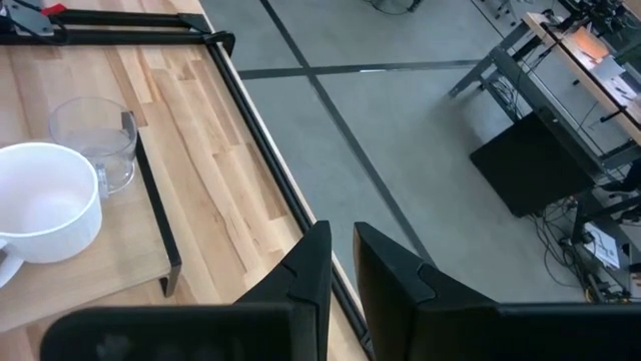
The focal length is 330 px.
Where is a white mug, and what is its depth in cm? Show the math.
Position in the image: (50, 195)
Opposite edges: (51, 143), (51, 262)
Size in pixels = 262 - 143 = 119 px
True size ≈ 11.1 cm
Distance from the camera = focal length × true size / size in pixels = 330 × 11.1 / 119 = 30.8 cm
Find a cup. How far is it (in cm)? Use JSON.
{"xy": [92, 123], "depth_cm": 34.9}
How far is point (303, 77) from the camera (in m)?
2.20
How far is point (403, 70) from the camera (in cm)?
281.7
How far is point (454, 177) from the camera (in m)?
2.35
